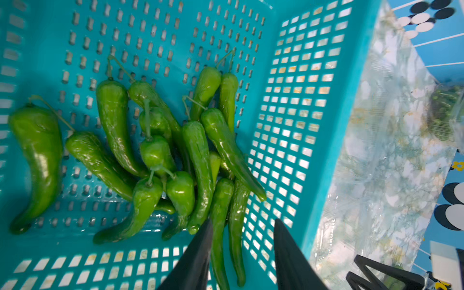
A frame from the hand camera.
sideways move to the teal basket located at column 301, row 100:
right: 6.6 centimetres
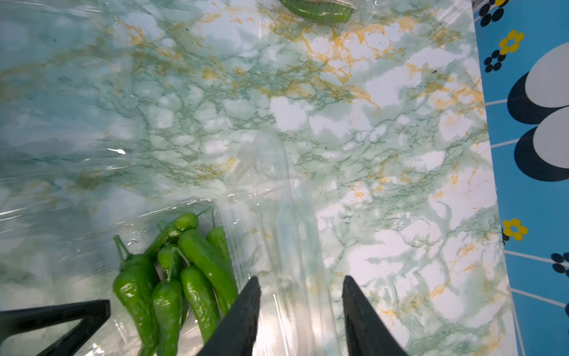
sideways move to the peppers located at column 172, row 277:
left: 11.2 centimetres
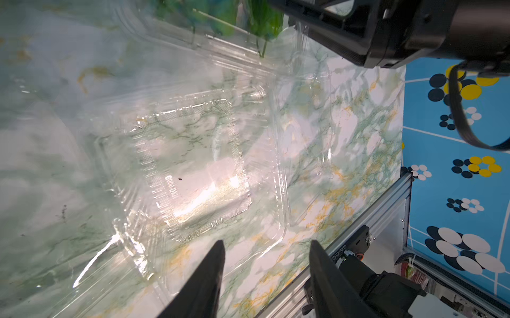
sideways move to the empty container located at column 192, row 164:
left: 7.3 centimetres
